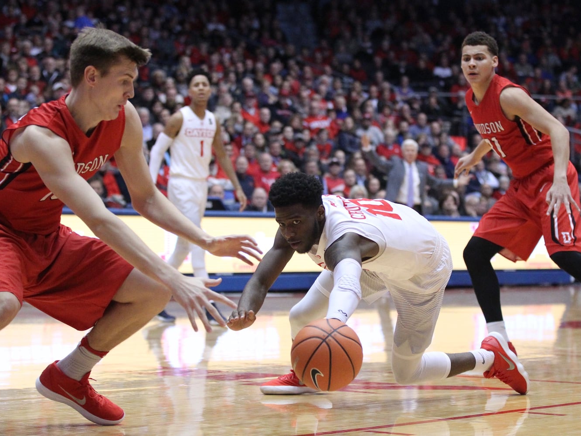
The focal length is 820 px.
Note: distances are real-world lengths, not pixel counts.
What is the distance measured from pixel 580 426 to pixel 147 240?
24.1 feet

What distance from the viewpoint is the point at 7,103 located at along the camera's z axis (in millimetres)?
11658

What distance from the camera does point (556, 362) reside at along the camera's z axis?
17.7 ft

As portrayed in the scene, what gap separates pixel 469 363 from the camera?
4.25 metres

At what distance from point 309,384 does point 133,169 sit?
4.34ft

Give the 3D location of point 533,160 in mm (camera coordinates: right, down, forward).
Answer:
(1569, -373, 5224)

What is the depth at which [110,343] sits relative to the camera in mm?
3730

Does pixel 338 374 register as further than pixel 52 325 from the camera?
No

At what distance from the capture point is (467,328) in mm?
7446

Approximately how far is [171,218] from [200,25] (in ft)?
46.6

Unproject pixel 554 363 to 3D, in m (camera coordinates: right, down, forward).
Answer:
(1.76, 0.97, 5.38)

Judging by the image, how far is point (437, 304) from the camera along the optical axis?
4.13 metres

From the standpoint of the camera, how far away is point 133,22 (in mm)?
15312

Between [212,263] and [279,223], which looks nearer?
[279,223]

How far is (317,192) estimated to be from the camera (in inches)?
142

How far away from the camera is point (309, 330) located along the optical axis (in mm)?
3292

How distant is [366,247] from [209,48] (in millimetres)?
13282

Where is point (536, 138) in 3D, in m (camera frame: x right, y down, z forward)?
(1.57, -0.51, 5.19)

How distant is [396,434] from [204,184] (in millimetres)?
5366

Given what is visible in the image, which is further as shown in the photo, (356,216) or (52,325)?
(52,325)

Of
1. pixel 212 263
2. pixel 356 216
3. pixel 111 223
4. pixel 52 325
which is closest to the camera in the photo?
pixel 111 223

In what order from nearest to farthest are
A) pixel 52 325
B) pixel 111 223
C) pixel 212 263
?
pixel 111 223 → pixel 52 325 → pixel 212 263

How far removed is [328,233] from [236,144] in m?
10.0
